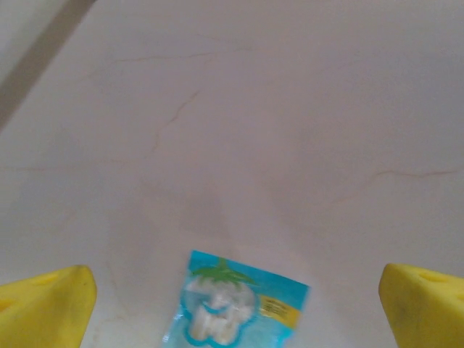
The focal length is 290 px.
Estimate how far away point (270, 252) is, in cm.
23.5
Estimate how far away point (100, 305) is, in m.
0.22
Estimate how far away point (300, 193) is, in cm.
25.8
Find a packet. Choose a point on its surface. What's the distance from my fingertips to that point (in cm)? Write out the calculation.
Where the fingertips would meet: at (237, 279), depth ≈ 9.4 cm
Packet: at (237, 304), depth ≈ 19.9 cm
Ahead = object depth - fingertip depth = 19.9 - 9.4 = 10.5 cm
Right of the fingertips ≈ 0.2 cm
Down from the fingertips ≈ 5.7 cm
Distance = √(ahead² + right² + down²) = √(10.5² + 0.2² + 5.7²) = 11.9 cm
